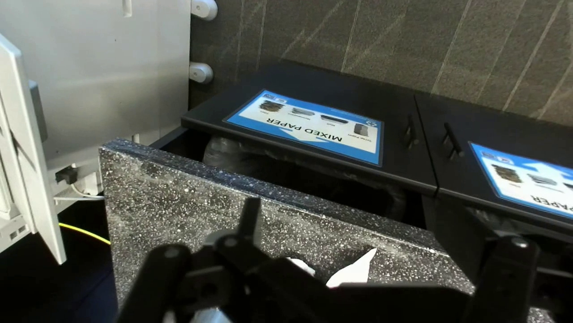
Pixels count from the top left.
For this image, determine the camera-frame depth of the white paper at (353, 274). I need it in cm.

37.9 centimetres

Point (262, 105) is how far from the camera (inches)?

27.6 inches

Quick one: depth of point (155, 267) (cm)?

9.9 centimetres

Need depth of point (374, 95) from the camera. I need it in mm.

907 millimetres

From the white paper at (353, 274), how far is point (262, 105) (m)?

0.427 metres

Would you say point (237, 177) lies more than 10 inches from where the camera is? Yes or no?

yes

